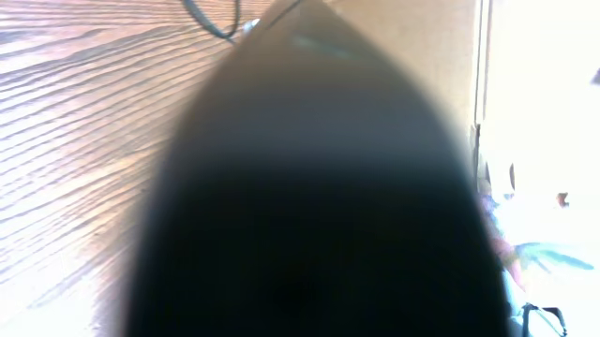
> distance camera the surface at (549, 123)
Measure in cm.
about 80.4 cm
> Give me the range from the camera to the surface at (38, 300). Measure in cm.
about 23.9 cm
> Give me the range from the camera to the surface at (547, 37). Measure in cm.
about 73.5 cm
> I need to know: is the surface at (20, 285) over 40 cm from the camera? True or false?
false
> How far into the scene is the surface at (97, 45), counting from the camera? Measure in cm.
about 28.7 cm
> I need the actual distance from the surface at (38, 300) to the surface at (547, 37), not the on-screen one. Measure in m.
about 1.038 m
